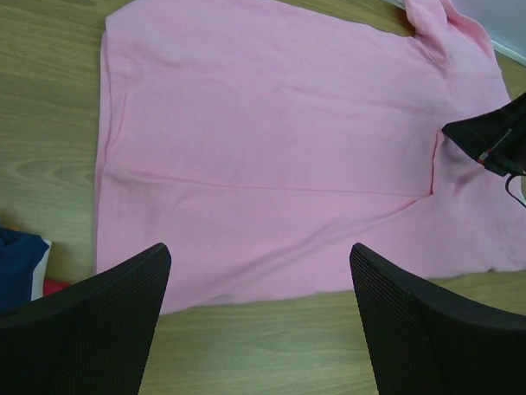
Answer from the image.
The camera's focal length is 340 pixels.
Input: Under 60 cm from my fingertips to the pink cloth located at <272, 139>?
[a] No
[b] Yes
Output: [b] Yes
